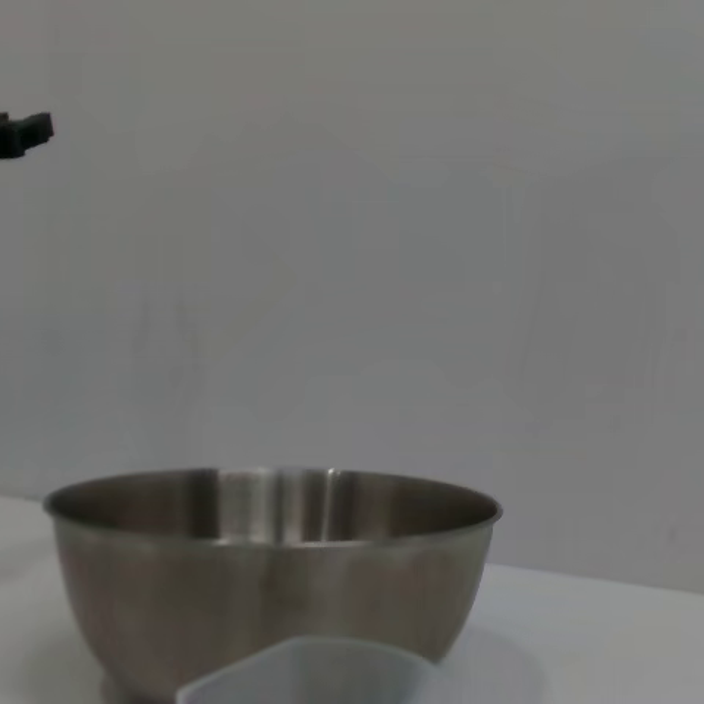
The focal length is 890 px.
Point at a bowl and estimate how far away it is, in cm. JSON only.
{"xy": [272, 572], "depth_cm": 37.2}
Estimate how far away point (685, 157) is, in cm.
64.0
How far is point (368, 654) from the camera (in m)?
0.374
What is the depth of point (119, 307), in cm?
83.7
